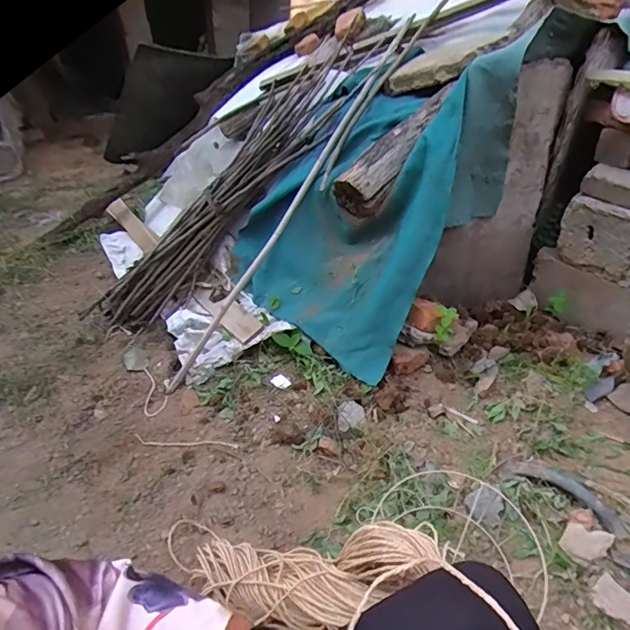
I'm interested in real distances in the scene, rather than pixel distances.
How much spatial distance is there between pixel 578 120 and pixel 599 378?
0.708m

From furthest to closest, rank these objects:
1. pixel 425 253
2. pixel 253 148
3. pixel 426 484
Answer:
pixel 253 148 → pixel 425 253 → pixel 426 484

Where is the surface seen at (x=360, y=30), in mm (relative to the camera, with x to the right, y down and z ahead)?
(173, -1084, 1744)

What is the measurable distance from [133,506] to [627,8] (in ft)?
5.927

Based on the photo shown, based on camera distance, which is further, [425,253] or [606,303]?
[606,303]

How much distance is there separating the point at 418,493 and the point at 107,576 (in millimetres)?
768

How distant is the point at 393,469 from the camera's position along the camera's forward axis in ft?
3.329

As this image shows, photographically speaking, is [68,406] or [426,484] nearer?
[426,484]

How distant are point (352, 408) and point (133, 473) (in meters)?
0.557

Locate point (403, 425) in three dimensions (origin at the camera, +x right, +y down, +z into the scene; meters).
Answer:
(0.219, 0.274, 1.130)

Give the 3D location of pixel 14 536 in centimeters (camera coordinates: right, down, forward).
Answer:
(-69.1, 51.0, 105.6)

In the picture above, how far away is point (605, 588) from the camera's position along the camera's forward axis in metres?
0.794

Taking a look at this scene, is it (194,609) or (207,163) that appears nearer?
(194,609)

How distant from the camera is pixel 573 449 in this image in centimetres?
104.8

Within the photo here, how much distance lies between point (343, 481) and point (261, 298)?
0.678m

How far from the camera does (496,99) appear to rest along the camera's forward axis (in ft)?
3.660

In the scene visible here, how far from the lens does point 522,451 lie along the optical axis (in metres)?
1.042

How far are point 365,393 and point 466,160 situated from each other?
2.132 ft

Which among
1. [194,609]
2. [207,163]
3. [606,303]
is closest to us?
[194,609]

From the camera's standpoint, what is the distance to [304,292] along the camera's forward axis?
1.416 metres

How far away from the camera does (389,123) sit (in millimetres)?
1410

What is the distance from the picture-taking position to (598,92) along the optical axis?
1248mm

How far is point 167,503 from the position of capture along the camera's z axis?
3.304ft
